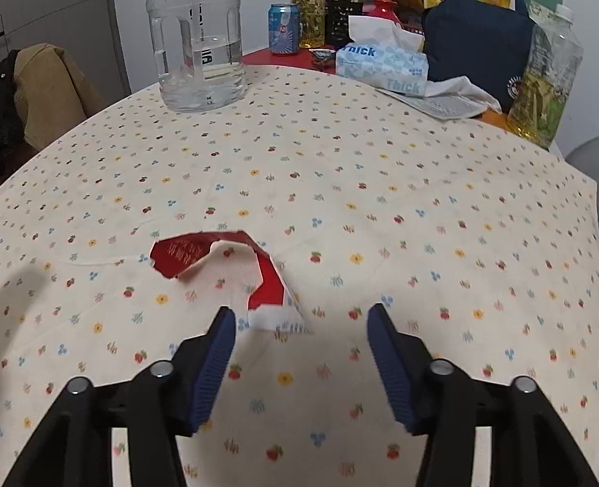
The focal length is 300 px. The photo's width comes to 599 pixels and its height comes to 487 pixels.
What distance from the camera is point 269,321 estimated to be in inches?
6.36

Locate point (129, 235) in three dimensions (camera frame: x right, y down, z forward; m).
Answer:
(-0.128, -0.005, 0.202)

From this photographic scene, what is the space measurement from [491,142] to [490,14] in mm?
253

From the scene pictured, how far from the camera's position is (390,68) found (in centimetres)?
36.2

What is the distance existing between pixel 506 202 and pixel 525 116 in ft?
0.74

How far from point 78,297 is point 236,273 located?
0.12 meters

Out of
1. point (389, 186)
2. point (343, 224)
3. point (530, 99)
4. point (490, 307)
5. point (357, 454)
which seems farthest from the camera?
point (530, 99)

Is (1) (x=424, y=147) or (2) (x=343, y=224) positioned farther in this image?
(1) (x=424, y=147)

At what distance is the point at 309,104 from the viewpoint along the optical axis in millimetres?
351

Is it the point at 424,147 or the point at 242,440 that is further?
the point at 424,147

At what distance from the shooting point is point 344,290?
0.577ft

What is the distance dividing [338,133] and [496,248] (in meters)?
0.19

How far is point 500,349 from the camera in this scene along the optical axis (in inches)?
5.77

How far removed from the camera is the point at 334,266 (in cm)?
18.8

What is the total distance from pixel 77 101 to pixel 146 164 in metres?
0.36

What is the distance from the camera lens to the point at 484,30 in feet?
1.06

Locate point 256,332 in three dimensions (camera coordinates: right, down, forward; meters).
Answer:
(-0.023, 0.048, 0.158)

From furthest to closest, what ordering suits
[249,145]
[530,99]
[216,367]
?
[530,99], [249,145], [216,367]

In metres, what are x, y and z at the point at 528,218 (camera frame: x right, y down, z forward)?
(0.216, -0.022, 0.224)

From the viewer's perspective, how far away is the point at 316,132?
302mm

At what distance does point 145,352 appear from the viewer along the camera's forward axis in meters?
0.15

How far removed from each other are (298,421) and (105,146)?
13.71 inches
